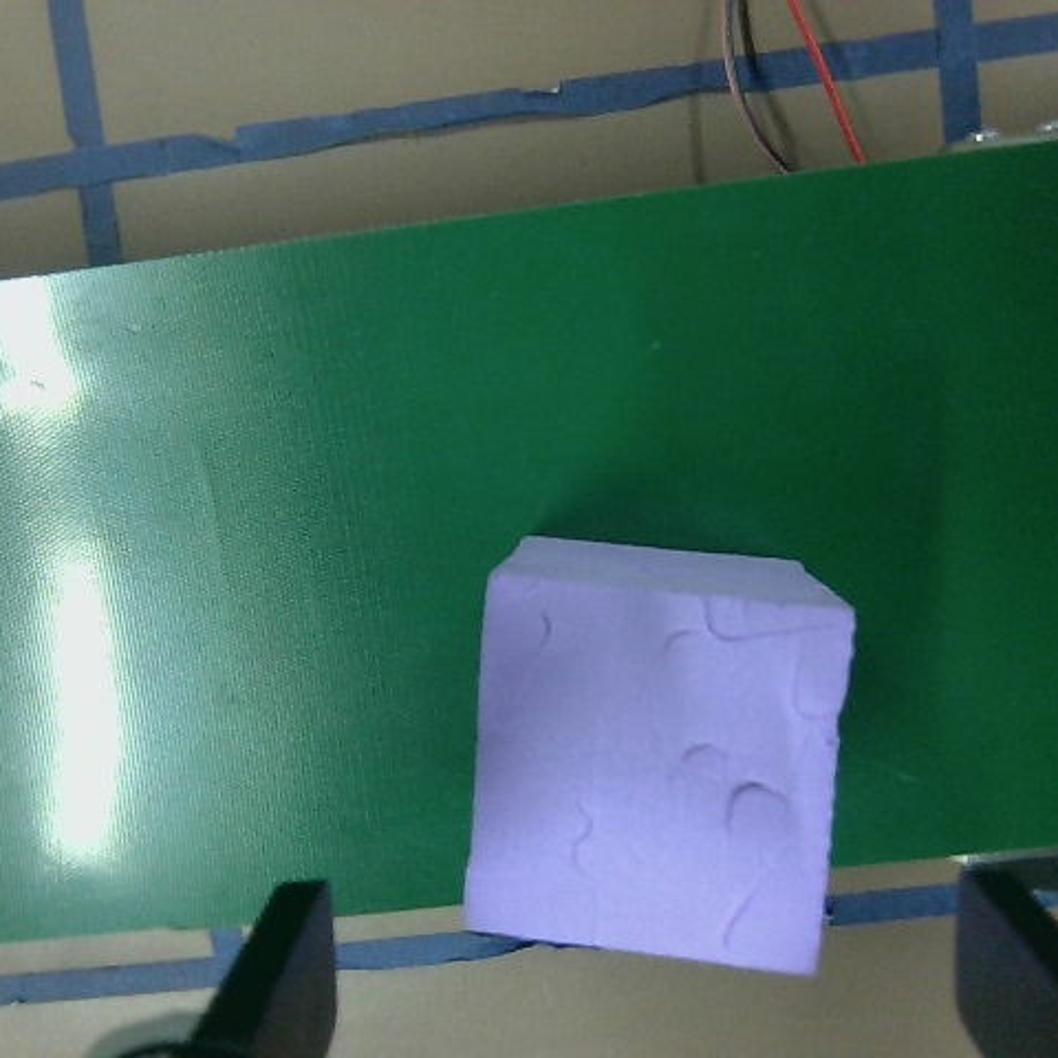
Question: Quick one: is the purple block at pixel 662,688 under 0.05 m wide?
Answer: no

